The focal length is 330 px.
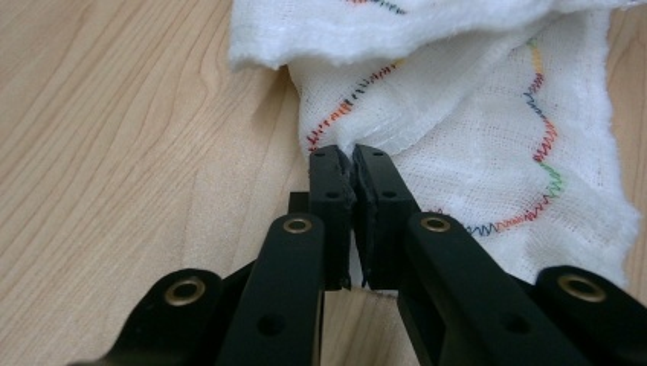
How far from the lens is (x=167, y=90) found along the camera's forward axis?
13.7 cm

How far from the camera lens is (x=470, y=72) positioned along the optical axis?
0.118 meters

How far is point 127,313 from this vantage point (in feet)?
0.342

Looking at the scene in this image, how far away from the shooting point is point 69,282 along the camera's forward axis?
4.27 inches

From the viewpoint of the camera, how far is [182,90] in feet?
0.447

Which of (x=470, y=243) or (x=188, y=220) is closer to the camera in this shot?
(x=470, y=243)

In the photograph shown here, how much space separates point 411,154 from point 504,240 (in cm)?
3.7

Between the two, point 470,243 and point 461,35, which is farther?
point 461,35

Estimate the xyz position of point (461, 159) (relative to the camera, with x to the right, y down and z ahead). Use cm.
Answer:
(4.9, -0.8, 11.7)

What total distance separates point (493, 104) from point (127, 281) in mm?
143

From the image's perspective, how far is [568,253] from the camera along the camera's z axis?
0.093m

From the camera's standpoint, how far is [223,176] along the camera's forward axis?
0.121m

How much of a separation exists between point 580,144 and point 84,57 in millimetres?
203

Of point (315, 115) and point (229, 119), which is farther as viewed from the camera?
point (229, 119)

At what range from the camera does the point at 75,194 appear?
120 mm

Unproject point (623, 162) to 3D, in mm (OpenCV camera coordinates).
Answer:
(108, -8, 119)

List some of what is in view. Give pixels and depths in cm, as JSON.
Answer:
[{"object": "cloth", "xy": [460, 115], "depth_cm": 12.2}]

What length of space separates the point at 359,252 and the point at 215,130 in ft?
0.250
